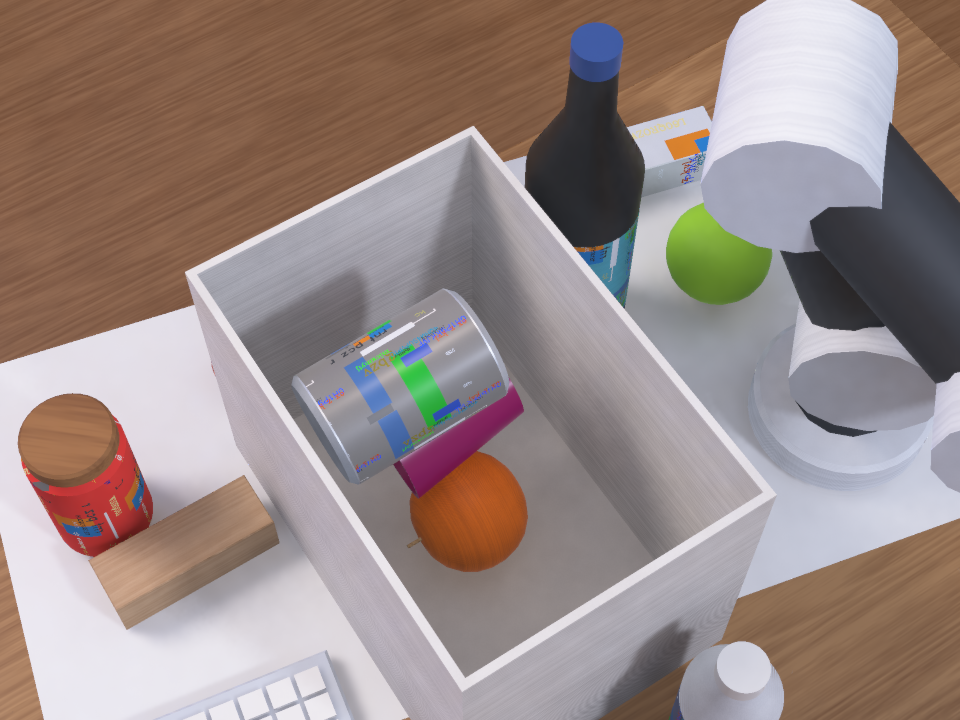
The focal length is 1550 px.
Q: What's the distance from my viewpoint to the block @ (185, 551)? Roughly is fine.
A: approx. 101 cm
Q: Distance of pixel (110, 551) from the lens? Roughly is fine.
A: approx. 101 cm
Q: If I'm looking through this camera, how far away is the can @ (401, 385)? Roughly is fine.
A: approx. 88 cm
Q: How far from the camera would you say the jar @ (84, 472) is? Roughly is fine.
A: approx. 95 cm
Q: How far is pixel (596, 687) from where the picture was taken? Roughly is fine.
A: approx. 92 cm
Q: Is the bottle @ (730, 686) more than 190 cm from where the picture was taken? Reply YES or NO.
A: NO
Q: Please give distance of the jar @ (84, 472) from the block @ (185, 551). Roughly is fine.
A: approx. 10 cm
